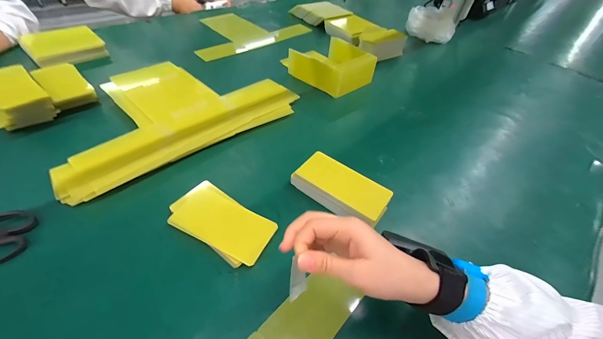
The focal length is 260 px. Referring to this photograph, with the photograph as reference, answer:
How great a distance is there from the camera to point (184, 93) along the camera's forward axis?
54.9 centimetres

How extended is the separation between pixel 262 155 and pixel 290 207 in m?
0.128

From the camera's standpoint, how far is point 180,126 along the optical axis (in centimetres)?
48.4

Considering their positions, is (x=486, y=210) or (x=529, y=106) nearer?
(x=486, y=210)

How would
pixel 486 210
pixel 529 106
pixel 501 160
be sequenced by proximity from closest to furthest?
1. pixel 486 210
2. pixel 501 160
3. pixel 529 106

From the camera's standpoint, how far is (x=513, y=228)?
426mm

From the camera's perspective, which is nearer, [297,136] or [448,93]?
[297,136]

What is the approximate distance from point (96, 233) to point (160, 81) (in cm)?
34.6

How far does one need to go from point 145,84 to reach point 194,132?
192 mm

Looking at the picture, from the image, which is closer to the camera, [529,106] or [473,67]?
[529,106]

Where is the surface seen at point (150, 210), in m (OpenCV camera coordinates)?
(-0.224, 0.060, 0.390)

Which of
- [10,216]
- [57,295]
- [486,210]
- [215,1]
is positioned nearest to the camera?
[57,295]

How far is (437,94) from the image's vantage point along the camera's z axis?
920mm

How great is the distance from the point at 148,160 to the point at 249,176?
0.541 feet

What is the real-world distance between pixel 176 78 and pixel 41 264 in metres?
0.411

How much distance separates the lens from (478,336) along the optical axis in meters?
0.234

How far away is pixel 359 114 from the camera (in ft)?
2.014

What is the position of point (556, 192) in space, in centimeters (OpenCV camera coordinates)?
(46.2, 4.1, 47.9)

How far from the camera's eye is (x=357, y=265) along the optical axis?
22.1 centimetres

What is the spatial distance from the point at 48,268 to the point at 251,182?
0.279 metres

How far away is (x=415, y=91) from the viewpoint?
95.1cm

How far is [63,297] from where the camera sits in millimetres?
315

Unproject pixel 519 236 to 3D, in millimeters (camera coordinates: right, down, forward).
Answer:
(344, 106, 417)
